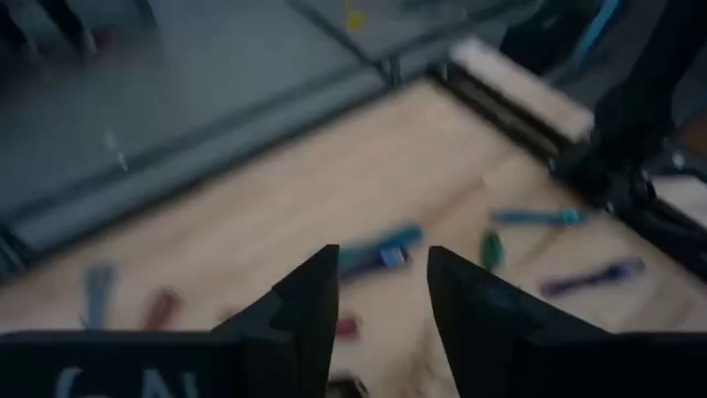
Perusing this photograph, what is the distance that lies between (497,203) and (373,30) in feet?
7.322

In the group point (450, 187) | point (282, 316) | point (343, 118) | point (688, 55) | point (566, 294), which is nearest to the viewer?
point (282, 316)

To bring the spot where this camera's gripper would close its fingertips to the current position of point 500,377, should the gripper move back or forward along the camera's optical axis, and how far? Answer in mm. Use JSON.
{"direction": "back", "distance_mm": 44}

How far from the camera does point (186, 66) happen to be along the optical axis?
7.015 ft

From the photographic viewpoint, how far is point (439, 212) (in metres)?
0.560

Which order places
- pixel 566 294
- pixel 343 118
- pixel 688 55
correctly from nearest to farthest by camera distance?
pixel 688 55 → pixel 566 294 → pixel 343 118

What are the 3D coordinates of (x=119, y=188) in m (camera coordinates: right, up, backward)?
(-1.065, 0.062, -1.601)

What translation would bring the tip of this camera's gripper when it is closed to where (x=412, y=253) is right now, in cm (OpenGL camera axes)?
(7.2, -5.5, -40.7)

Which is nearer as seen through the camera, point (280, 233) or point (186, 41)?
point (280, 233)

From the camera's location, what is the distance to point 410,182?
0.592 meters

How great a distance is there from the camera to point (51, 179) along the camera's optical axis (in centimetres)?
161.4

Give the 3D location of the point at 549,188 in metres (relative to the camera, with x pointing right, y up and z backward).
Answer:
(0.325, 0.023, -0.597)

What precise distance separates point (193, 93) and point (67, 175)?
0.740 meters

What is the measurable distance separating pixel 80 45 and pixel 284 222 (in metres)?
2.306

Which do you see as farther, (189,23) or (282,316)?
(189,23)

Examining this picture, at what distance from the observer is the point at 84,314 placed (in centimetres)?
44.6

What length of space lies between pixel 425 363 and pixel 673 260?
1.366ft

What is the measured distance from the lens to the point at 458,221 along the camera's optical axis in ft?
1.811

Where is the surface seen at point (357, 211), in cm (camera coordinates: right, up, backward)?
(0.2, -1.4, -55.4)

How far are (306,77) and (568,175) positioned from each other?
5.902ft

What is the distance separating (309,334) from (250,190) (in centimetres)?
53.1

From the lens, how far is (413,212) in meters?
0.558

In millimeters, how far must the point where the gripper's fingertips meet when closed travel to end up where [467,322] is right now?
36

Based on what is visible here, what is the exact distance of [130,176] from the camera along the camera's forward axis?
64.79 inches

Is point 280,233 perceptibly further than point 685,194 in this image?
No

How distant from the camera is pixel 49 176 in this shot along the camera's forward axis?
5.333 feet

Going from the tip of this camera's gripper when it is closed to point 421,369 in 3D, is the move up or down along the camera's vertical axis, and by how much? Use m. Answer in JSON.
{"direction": "down", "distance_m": 0.182}
